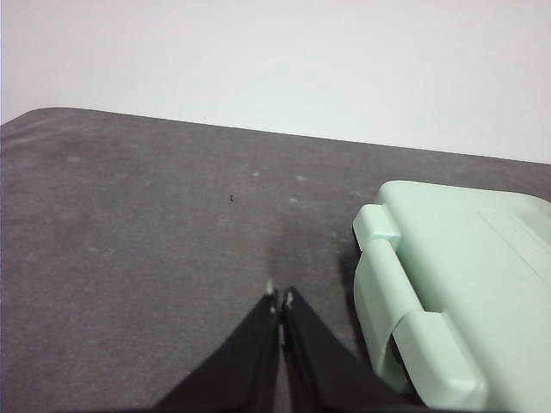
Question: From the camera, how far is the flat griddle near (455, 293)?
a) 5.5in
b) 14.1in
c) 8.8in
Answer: c) 8.8in

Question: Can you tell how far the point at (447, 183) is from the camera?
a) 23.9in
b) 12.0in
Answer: a) 23.9in

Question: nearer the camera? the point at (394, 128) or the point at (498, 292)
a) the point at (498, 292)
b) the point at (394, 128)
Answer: a) the point at (498, 292)

